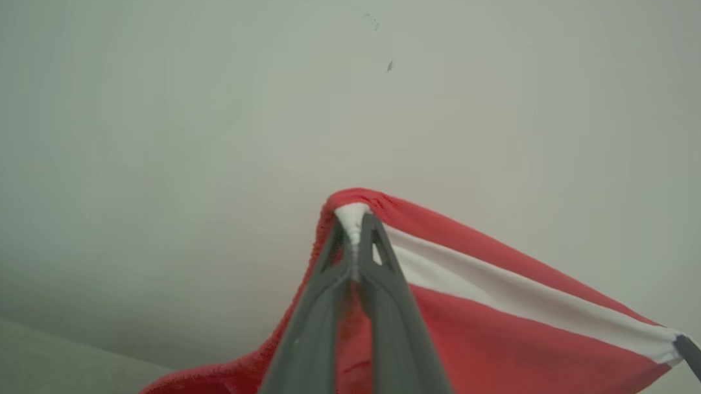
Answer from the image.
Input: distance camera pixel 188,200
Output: It's roughly 0.294 m from the lens.
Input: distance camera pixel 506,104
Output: It's roughly 0.319 m from the lens.
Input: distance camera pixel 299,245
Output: It's roughly 0.337 m from the lens.
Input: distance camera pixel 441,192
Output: It's roughly 0.342 m from the lens.
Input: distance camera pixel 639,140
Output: It's roughly 0.376 m from the lens.
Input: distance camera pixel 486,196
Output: It's roughly 0.356 m from the lens.
